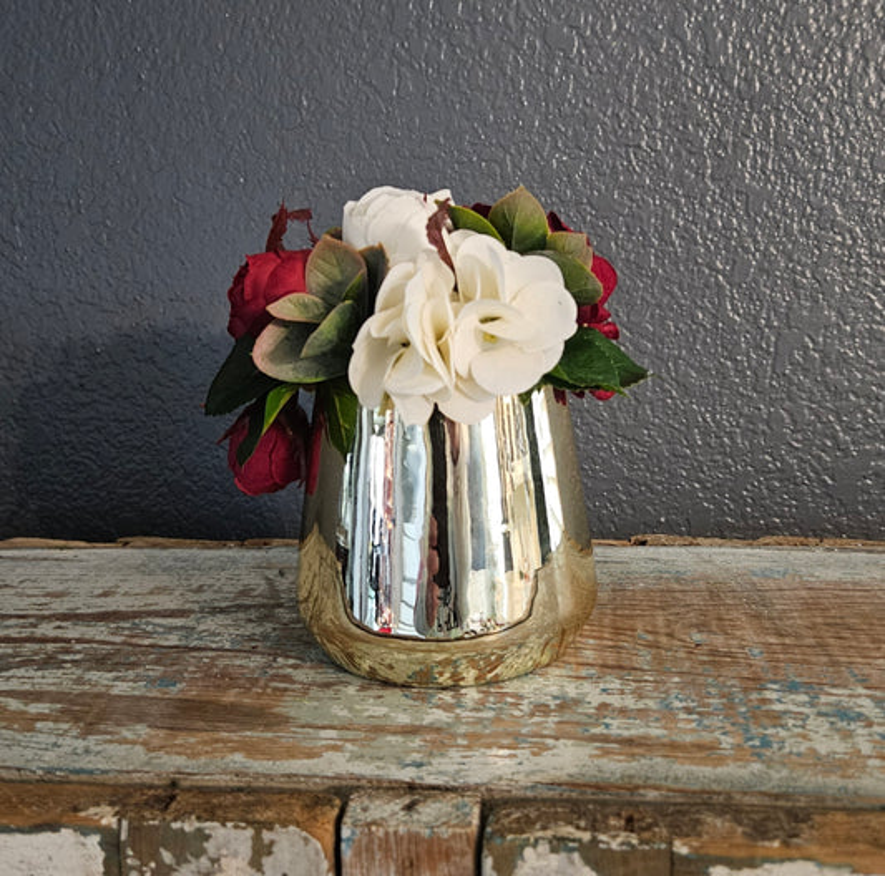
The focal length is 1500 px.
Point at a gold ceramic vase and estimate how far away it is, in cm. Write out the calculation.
Pixel: (449, 548)
Edges: (312, 631), (575, 468)
Size in the image = sqrt((575 - 312)^2 + (631 - 468)^2) = 309 px
True size ≈ 15.1 cm
Distance from the camera = focal length * true size / size in the image = 1500 * 15.1 / 309 = 73.3 cm
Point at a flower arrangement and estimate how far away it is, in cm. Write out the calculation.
Pixel: (409, 322)
Edges: (216, 375), (615, 272)
Size in the image = sqrt((615 - 216)^2 + (375 - 272)^2) = 412 px
True size ≈ 19.3 cm
Distance from the camera = focal length * true size / size in the image = 1500 * 19.3 / 412 = 70.3 cm
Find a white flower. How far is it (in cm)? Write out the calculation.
Pixel: (462, 330)
Edges: (351, 382), (563, 284)
Size in the image = sqrt((563 - 351)^2 + (382 - 284)^2) = 234 px
True size ≈ 10.7 cm
Distance from the camera = focal length * true size / size in the image = 1500 * 10.7 / 234 = 68.6 cm
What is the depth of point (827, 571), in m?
0.903
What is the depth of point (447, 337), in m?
0.674
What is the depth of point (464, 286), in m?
0.689
